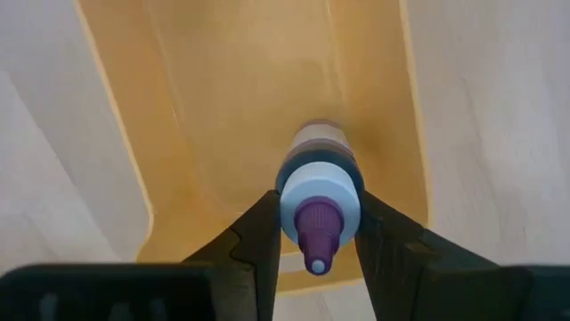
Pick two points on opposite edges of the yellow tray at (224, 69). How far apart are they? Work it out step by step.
Physical span: about 14.1 cm
Edges: (123, 131), (411, 88)
Span in the image = sqrt((411 - 123)^2 + (131 - 88)^2) = 291 px
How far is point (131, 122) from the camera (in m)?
0.156
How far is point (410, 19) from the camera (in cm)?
17.7
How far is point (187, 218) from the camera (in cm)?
18.8
